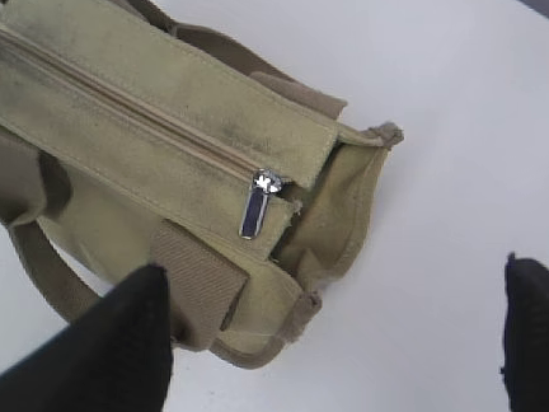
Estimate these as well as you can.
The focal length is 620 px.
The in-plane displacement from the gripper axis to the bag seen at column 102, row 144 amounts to 12 centimetres left and 4 centimetres down.
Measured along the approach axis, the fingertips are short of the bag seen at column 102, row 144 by 20 centimetres.
